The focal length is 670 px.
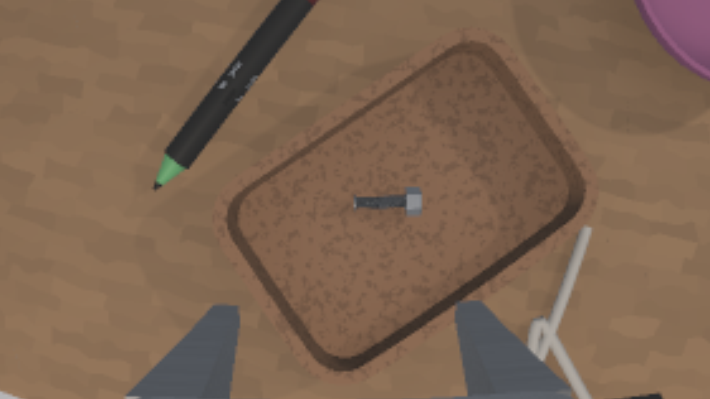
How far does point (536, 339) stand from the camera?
336mm

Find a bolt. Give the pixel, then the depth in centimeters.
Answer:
(395,200), 33.1 centimeters

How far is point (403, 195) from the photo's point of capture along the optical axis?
33.4 cm

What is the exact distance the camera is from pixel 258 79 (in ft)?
1.13

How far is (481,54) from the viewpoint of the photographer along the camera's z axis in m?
0.33

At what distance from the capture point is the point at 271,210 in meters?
0.34

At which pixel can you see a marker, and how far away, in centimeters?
[241, 74], 32.9 centimeters

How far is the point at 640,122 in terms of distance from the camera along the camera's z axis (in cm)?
34.0

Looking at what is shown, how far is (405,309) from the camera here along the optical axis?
0.34 meters
